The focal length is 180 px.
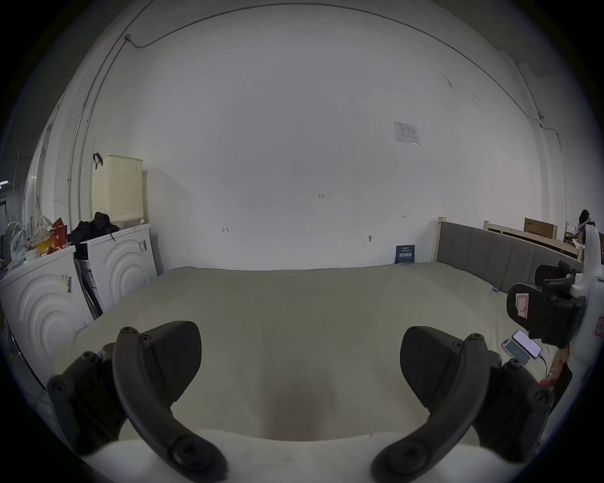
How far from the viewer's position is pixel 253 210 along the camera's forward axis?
1104mm

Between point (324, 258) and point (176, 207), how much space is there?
1124 mm

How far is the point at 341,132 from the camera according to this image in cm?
102.0

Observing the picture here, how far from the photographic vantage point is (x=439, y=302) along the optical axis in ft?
2.000

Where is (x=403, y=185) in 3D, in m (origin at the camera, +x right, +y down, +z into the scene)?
(0.724, -0.408, 1.105)

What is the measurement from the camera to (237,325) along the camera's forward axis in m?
0.558

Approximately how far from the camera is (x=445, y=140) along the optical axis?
1.027 m

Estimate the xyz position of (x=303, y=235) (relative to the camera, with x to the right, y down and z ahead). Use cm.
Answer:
(0.6, -4.5, 114.7)

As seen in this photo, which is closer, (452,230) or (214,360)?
(214,360)

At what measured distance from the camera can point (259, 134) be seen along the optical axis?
100.3 centimetres

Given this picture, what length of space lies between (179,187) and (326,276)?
1175 millimetres

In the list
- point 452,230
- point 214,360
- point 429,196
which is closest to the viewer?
point 214,360

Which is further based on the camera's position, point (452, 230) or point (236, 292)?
point (452, 230)

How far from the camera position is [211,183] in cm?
105.4

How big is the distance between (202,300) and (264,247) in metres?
0.543

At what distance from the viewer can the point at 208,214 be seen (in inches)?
43.10

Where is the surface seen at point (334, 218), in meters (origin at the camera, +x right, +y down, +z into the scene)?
(0.209, -0.157, 1.134)

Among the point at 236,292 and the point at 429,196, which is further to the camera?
the point at 429,196

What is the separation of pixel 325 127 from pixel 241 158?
584mm

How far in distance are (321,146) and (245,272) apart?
3.094ft

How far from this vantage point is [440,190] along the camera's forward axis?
43.94 inches

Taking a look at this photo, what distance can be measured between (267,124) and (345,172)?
60.4 centimetres

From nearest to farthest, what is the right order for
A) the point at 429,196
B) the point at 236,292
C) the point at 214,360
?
the point at 214,360
the point at 236,292
the point at 429,196
